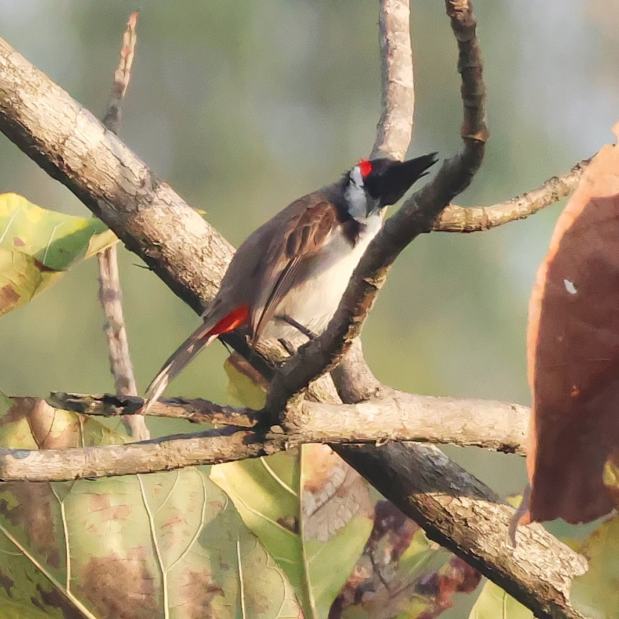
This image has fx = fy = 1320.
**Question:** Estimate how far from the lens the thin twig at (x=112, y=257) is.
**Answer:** Close to 67.8 cm.

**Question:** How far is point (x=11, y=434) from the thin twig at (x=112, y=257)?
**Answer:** roughly 16.5 cm

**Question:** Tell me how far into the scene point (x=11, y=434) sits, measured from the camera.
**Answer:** Roughly 53.3 cm.

